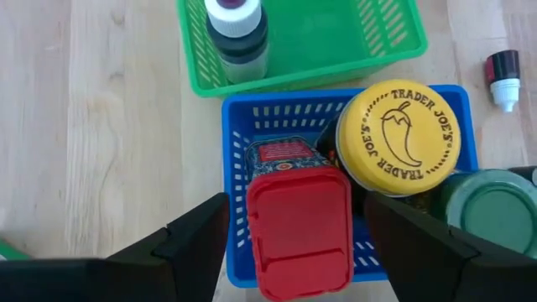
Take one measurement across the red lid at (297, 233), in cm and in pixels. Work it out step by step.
Physical size ≈ 4.5 cm
Edges: (252, 240), (350, 226)
Apparent size = √((350 - 252)² + (240 - 226)²) = 99 px
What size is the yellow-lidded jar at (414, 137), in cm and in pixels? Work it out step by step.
Physical size ≈ 4.9 cm
Edges: (336, 137), (460, 137)
Apparent size = 460 - 336 = 124 px
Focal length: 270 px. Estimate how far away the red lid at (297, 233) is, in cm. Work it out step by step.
Depth = focal length · physical size / apparent size = 270 · 4.5 / 99 = 12.3 cm
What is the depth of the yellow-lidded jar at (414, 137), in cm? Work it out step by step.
Depth = focal length · physical size / apparent size = 270 · 4.9 / 124 = 10.7 cm
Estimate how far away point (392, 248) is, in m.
0.086
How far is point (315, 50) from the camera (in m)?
0.227
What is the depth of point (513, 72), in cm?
20.9
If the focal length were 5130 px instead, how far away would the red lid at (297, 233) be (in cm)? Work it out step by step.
Depth = focal length · physical size / apparent size = 5130 · 4.5 / 99 = 233.2 cm
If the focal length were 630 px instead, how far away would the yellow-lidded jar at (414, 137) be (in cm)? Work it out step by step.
Depth = focal length · physical size / apparent size = 630 · 4.9 / 124 = 24.9 cm
